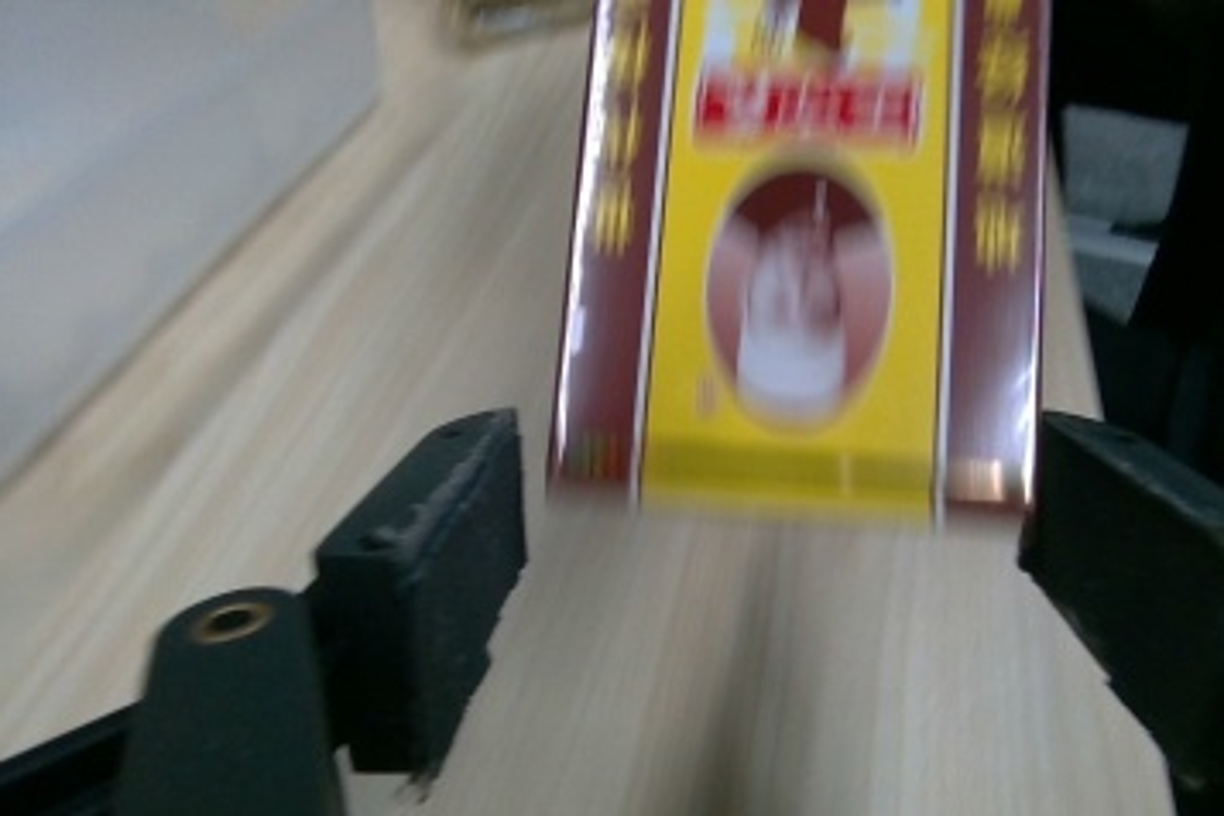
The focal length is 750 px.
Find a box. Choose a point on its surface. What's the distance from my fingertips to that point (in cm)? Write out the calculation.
Where the fingertips would meet: pixel (773, 461), depth: about 11.4 cm
Box: pixel (797, 358), depth: about 11.1 cm
Forward = object depth - fingertip depth = 11.1 - 11.4 = -0.3 cm
Right of the fingertips: about 0.3 cm
Down from the fingertips: about -1.6 cm
Total distance = sqrt(forward^2 + right^2 + down^2) = sqrt((-0.3)^2 + 0.3^2 + (-1.6)^2) = 1.7 cm
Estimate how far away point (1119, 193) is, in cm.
153.7
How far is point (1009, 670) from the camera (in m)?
0.165
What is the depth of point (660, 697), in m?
0.155
